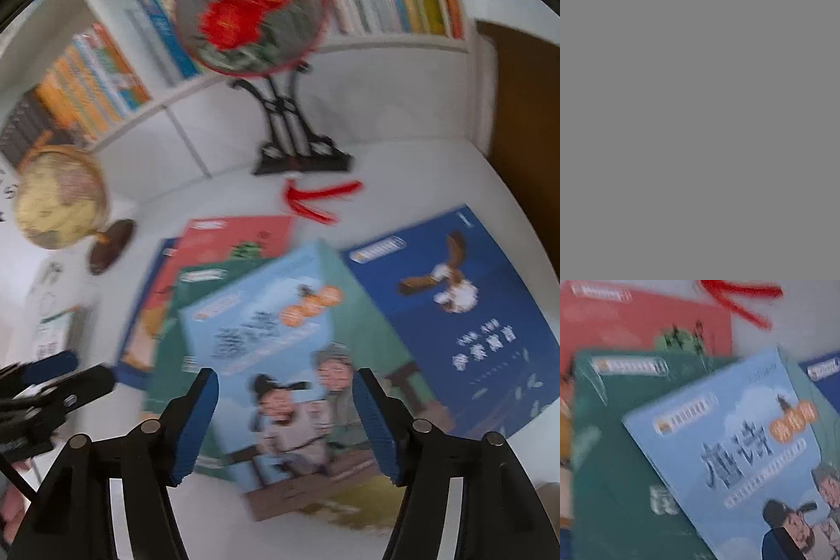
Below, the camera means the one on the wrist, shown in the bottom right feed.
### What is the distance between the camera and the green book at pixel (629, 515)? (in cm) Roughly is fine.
20 centimeters

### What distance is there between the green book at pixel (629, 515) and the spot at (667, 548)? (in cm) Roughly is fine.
3 centimeters

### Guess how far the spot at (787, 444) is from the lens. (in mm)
250 millimeters

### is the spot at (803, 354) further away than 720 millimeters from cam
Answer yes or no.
No

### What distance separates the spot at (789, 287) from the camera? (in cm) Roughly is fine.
39 centimeters

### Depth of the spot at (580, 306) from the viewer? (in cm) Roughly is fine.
27 centimeters

